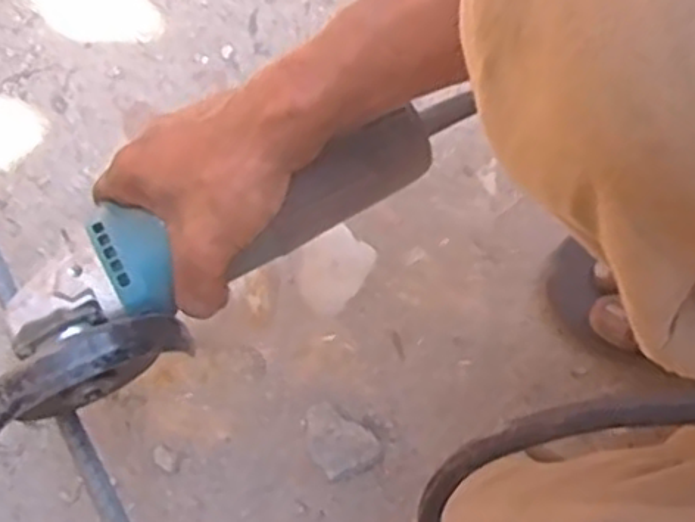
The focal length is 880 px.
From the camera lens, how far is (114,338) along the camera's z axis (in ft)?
1.370

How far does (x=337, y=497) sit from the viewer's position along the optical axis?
22.62 inches

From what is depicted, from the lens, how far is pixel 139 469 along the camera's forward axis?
0.568 metres

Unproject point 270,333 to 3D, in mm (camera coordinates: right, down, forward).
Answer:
(-54, 51, 608)

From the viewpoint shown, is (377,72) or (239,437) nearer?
(377,72)

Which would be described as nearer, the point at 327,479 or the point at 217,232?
the point at 217,232

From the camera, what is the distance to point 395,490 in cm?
57.9

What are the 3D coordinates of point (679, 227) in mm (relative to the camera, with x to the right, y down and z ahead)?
(66, -7, 176)

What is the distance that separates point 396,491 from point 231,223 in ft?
0.824

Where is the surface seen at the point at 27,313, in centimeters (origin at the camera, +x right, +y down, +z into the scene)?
(-16.3, 2.7, 44.3)

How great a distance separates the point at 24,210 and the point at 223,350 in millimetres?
176

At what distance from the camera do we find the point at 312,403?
59.0 centimetres

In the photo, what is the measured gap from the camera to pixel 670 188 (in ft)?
0.556

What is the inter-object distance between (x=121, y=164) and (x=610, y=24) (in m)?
0.328

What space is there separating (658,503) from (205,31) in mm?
504

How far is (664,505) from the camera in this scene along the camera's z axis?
299 millimetres

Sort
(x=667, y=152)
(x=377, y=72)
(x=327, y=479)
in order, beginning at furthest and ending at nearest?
(x=327, y=479), (x=377, y=72), (x=667, y=152)

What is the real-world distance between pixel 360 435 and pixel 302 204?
7.26 inches

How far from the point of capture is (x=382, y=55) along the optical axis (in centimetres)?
37.9

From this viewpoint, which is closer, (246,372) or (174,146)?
(174,146)

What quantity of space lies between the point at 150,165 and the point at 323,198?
90 mm

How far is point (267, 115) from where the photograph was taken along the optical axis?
39.6 cm

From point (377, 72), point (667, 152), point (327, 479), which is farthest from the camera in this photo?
point (327, 479)
